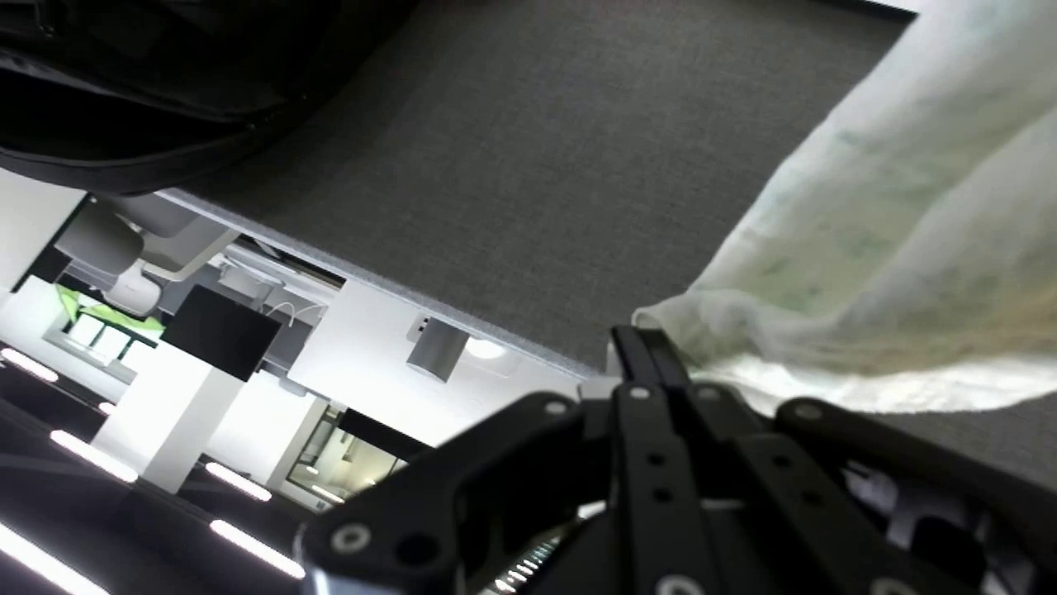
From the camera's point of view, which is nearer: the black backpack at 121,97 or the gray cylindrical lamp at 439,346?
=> The black backpack
